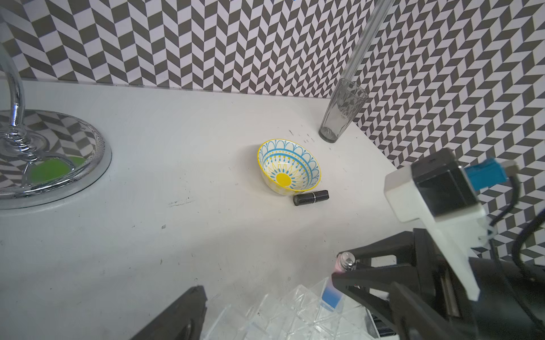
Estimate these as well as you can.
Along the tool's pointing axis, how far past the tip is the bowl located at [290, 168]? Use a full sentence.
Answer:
The remaining forward travel before the fingers are even with the bowl is 30.5cm.
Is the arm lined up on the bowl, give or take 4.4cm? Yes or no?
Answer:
No.
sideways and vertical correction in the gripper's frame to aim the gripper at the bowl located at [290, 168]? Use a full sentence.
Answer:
The in-plane displacement from the gripper axis to the bowl located at [290, 168] amounts to 0.4cm to the right and 6.6cm down.
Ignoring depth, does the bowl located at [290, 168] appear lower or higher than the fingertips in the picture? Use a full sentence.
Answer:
In the picture, the bowl located at [290, 168] appears higher than the fingertips.
